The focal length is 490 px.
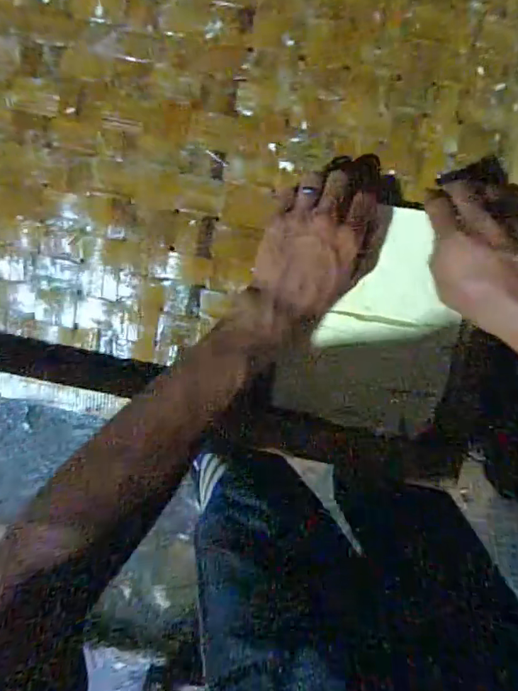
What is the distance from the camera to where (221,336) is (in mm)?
492

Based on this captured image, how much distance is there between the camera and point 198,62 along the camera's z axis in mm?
431

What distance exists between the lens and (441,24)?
41.0 centimetres

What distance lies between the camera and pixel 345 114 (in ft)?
1.414

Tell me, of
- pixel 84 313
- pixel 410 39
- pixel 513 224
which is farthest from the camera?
pixel 84 313

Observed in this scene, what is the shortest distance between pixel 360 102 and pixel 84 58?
0.271 meters

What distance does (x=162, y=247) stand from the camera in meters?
0.476

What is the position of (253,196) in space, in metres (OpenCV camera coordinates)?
(-0.005, -0.145, 0.454)

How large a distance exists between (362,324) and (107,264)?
26.0 centimetres

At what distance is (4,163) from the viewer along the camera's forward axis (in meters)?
0.464

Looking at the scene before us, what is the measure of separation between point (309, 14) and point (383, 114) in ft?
0.374

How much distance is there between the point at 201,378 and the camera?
1.612 ft

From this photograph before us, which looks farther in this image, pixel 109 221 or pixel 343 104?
pixel 109 221

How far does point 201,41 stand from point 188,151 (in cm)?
10.4

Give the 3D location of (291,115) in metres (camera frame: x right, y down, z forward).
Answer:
(0.030, -0.217, 0.433)

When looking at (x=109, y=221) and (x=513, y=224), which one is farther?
(x=109, y=221)

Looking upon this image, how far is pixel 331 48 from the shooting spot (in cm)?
41.6

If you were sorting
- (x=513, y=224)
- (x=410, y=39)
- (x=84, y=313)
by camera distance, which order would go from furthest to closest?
(x=84, y=313) → (x=410, y=39) → (x=513, y=224)

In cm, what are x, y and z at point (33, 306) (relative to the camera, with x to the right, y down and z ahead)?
(-23.2, -4.3, 50.2)

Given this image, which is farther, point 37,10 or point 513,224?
point 37,10

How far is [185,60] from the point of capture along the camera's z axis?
0.433m

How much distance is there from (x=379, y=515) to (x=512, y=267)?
258mm

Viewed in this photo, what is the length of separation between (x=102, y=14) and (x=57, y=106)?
0.098 meters
